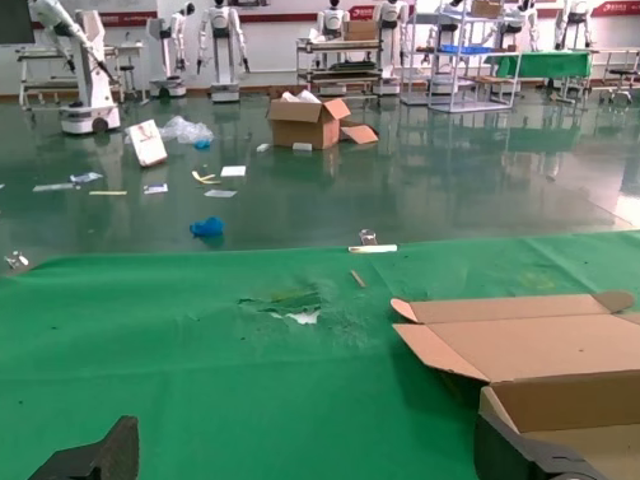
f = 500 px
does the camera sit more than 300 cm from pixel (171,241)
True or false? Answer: false
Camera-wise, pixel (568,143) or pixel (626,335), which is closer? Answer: pixel (626,335)
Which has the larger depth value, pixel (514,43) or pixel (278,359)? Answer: pixel (514,43)
